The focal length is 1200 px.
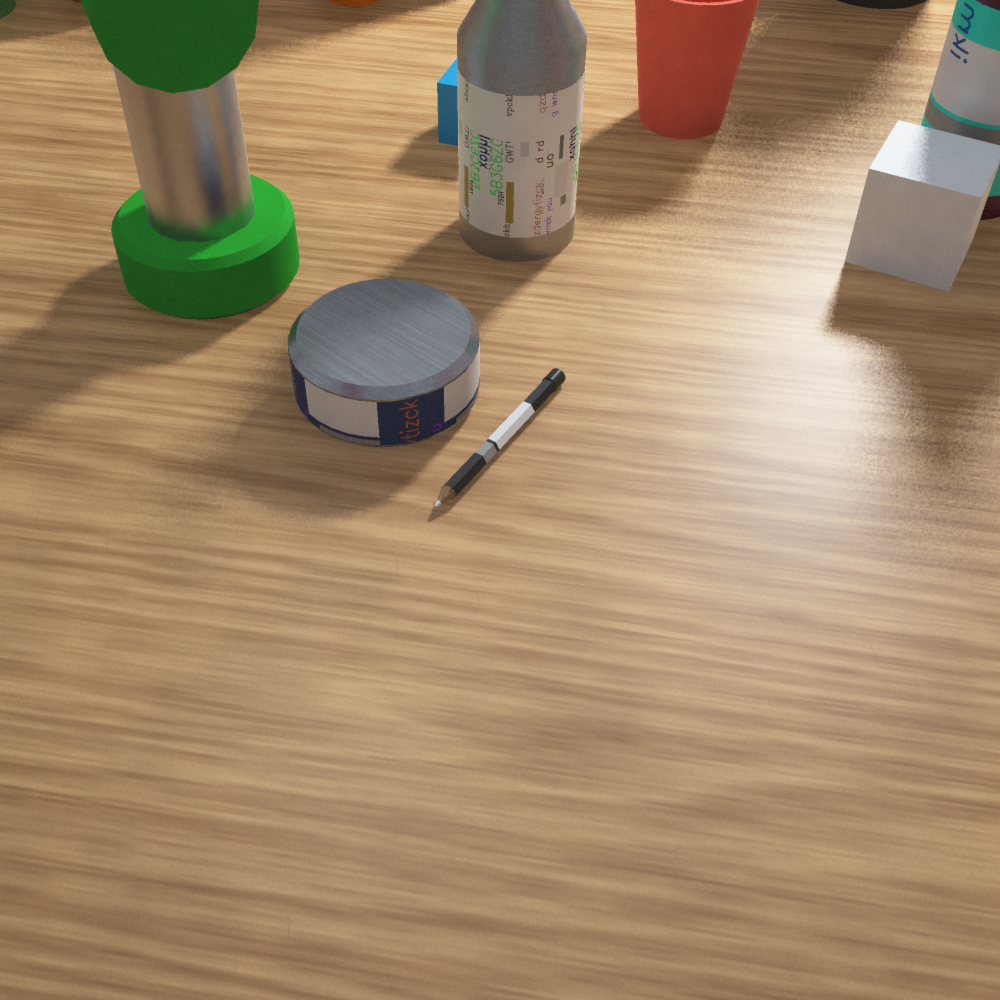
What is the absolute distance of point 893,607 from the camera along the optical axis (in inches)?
18.41

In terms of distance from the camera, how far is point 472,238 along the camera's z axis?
2.062 feet

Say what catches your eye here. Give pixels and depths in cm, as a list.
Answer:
- pencil [500,436]: 52.2 cm
- can [385,362]: 51.3 cm

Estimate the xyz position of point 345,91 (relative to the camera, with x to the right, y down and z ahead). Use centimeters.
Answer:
(-9.7, -25.7, 75.2)

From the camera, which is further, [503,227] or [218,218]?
[503,227]

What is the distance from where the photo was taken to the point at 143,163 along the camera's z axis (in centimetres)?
55.0

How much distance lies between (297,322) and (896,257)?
0.309 m

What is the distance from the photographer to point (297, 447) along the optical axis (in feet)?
1.726

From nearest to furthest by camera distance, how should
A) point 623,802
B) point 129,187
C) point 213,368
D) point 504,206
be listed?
1. point 623,802
2. point 213,368
3. point 504,206
4. point 129,187

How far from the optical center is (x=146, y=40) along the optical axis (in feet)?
1.602

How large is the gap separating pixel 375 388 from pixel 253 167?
25.2cm

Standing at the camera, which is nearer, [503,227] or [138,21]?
[138,21]

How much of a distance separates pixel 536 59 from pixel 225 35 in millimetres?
140

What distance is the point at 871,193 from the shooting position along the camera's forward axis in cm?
59.9

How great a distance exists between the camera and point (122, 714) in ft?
1.405

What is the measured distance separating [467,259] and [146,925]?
0.374m

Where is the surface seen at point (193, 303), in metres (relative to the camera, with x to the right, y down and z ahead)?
(-0.148, -0.095, 0.577)

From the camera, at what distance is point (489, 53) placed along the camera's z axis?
1.807 ft
